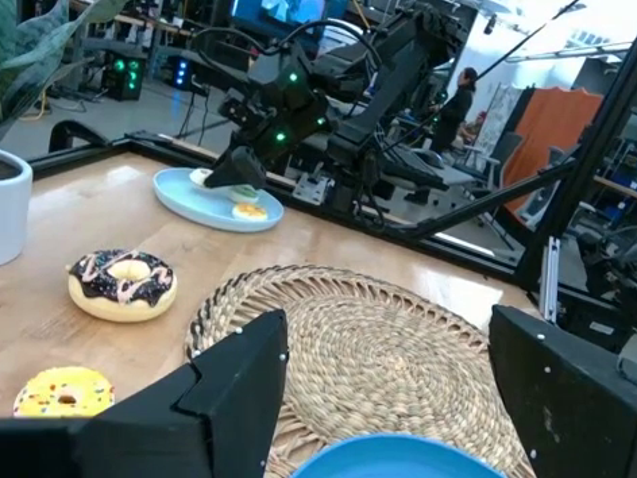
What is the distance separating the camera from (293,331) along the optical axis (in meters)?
0.415

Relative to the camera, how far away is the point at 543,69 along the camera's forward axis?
437.7 centimetres

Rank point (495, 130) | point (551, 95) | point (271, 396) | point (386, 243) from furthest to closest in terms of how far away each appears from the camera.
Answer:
point (495, 130)
point (551, 95)
point (386, 243)
point (271, 396)

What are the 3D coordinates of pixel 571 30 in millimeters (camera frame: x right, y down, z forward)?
(2542, -2095, 4220)

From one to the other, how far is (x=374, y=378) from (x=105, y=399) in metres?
0.213

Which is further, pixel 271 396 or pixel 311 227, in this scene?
pixel 311 227

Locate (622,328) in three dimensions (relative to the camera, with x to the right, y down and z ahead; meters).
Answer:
(0.558, 0.164, 0.760)

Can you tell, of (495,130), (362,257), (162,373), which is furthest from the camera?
(495,130)

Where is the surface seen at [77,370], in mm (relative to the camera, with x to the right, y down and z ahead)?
(-150, 83, 281)

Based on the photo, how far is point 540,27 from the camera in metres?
4.318

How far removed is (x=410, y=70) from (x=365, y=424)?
0.553 metres

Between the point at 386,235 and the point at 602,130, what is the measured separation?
379 mm

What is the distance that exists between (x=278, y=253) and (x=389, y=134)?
1.083ft

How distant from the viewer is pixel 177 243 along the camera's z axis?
509 millimetres

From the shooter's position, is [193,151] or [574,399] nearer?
[574,399]

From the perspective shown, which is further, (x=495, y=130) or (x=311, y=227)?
(x=495, y=130)

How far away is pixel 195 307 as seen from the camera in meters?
0.411

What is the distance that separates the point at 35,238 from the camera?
430mm

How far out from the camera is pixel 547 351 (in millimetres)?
77

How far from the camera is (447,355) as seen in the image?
457mm

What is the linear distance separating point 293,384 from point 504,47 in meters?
5.123

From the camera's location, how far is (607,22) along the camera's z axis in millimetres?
4068

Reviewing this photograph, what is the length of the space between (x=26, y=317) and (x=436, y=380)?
0.344m
